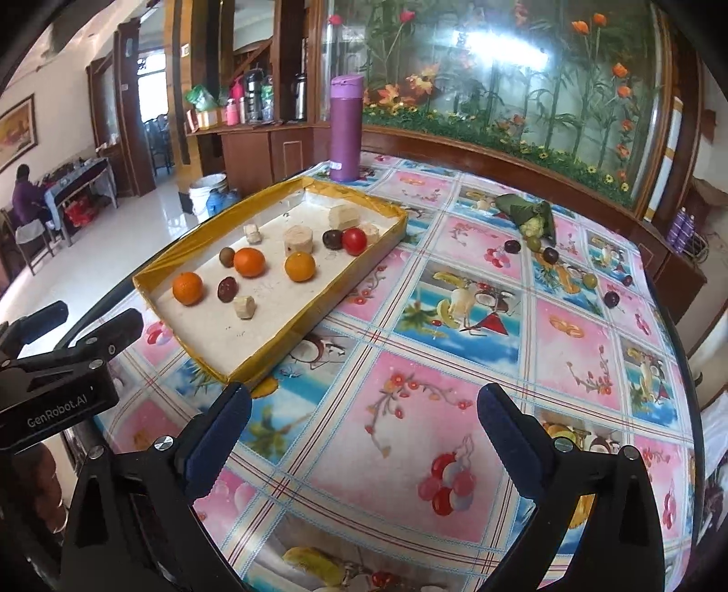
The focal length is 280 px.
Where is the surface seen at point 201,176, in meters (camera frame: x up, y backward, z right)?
(0.980, -1.732, -1.233)

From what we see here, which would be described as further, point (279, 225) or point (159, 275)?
point (279, 225)

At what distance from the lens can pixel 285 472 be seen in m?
0.153

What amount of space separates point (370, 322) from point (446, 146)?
46.76 inches

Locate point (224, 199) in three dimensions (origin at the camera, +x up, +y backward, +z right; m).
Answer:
(0.629, -1.454, -0.822)

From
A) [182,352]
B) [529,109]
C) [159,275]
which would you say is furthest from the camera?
[529,109]

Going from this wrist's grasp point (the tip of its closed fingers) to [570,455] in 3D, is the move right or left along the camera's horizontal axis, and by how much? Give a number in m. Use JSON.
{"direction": "right", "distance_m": 0.058}

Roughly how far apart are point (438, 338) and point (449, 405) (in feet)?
0.219

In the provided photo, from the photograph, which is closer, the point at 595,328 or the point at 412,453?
the point at 412,453

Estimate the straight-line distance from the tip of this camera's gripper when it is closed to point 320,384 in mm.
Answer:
89

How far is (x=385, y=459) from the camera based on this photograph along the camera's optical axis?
6.55 inches

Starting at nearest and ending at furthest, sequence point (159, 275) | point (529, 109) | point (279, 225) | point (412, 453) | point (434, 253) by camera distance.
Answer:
point (412, 453)
point (159, 275)
point (434, 253)
point (279, 225)
point (529, 109)

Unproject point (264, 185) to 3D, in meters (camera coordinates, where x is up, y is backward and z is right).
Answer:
(0.698, -1.475, -0.573)

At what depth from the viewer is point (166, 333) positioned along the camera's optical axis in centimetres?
22.8

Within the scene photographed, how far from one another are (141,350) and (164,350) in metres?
0.029

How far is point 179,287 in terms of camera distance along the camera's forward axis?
23.9 cm

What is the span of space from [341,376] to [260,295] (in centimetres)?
12.5

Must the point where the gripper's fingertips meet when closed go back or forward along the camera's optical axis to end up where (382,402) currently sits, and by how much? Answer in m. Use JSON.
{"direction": "forward", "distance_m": 0.069}

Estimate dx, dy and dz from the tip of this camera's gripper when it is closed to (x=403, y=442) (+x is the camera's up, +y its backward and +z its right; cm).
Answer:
(-5.9, -4.6, 2.8)

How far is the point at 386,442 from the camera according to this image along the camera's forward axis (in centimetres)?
17.5

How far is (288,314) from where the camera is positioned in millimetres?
256

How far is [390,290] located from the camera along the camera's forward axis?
0.951ft

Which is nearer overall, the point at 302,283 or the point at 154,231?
the point at 302,283

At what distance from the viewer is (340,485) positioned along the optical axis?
0.151 m

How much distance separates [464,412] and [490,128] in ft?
4.355

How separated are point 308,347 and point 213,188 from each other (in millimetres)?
1785

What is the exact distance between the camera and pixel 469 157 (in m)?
1.089
